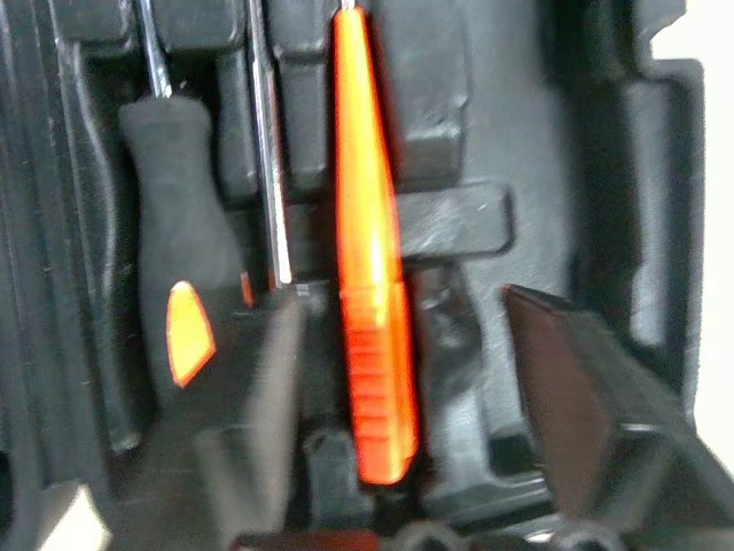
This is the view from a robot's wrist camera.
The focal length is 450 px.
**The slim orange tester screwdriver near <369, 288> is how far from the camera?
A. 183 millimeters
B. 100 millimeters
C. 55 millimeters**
B.

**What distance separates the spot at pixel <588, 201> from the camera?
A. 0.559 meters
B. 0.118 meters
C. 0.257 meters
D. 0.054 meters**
B.

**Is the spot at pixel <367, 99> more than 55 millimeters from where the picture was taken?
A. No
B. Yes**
B.

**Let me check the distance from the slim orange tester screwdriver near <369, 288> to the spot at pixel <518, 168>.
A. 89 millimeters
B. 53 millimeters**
B.

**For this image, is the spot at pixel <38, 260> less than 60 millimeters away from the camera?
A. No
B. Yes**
A.

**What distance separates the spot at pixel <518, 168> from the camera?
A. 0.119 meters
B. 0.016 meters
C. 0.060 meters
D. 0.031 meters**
A.

